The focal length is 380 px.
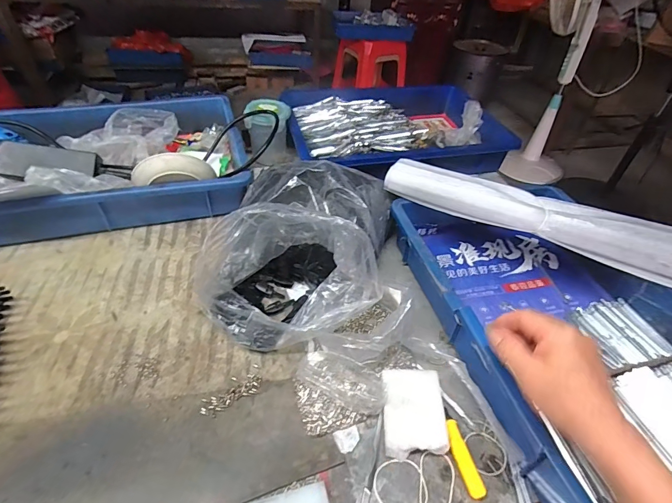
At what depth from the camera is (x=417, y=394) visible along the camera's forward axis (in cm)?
39.4

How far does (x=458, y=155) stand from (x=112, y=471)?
681 millimetres

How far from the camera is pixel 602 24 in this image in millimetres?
1617

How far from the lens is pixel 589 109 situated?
6.280ft

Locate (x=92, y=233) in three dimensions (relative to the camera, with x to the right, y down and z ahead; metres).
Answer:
(-0.368, -0.027, 0.567)

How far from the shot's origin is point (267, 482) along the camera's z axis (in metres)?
0.34

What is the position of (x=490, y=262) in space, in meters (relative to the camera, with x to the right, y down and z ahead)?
(0.236, 0.017, 0.573)

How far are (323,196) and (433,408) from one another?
0.29m

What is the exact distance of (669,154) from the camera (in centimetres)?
153.6

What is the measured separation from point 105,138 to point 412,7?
1.98 m

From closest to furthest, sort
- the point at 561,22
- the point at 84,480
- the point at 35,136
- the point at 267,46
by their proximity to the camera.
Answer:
the point at 84,480, the point at 35,136, the point at 561,22, the point at 267,46

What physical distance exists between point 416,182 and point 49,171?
50.4 cm

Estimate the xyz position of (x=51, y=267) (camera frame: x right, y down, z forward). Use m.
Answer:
(-0.387, 0.022, 0.510)

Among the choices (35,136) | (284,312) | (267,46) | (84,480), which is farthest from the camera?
(267,46)

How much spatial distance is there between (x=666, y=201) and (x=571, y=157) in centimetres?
57.5

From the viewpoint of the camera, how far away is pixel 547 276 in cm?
55.5

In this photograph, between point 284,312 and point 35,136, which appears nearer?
point 284,312

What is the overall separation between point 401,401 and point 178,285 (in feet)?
1.06

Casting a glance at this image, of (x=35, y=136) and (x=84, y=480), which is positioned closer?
(x=84, y=480)

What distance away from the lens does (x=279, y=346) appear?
0.44m

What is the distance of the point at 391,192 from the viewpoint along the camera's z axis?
553mm

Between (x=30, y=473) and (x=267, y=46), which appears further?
(x=267, y=46)

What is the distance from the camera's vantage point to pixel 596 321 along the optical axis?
488mm
